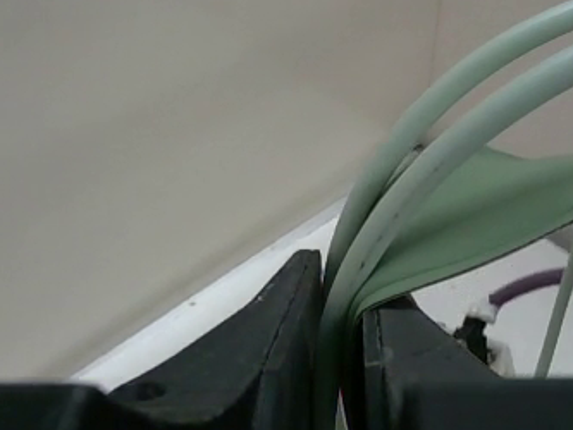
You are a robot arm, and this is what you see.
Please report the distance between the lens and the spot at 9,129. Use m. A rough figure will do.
0.58 m
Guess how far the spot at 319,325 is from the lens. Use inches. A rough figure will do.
5 in
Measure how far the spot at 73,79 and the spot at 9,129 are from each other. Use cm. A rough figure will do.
7 cm
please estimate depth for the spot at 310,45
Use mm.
757 mm
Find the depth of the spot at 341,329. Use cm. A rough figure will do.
12 cm
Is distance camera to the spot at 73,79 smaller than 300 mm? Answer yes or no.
no
